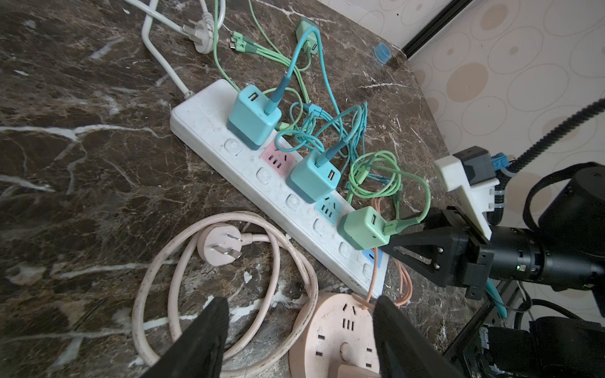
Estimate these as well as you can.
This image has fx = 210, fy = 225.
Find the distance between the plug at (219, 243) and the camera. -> Approximately 7.4 in.
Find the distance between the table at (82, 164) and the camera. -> Approximately 6.8 in.
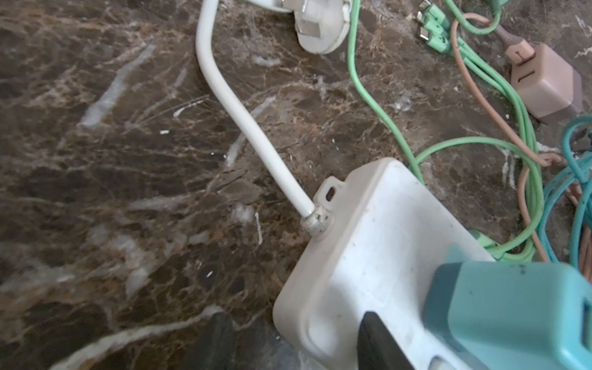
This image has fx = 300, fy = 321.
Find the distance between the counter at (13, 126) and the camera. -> Approximately 3.9 in.
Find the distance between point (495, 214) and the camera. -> Approximately 7.6 in.
